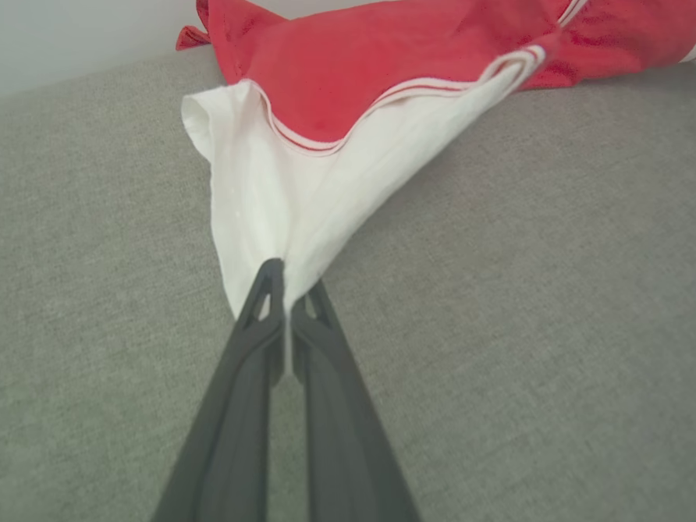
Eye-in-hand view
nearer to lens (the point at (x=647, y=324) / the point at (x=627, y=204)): the point at (x=647, y=324)
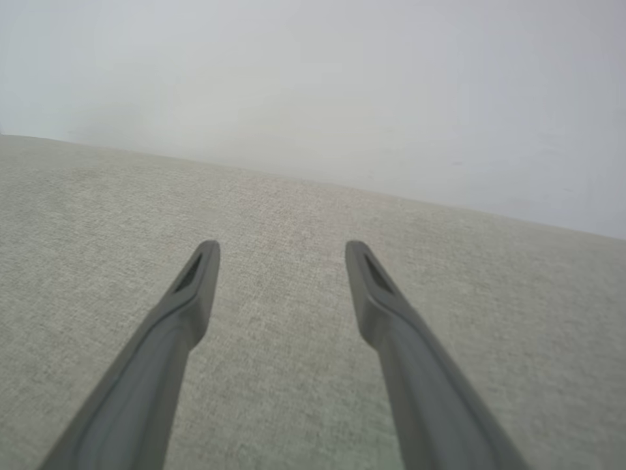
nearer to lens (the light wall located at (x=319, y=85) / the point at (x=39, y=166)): the point at (x=39, y=166)
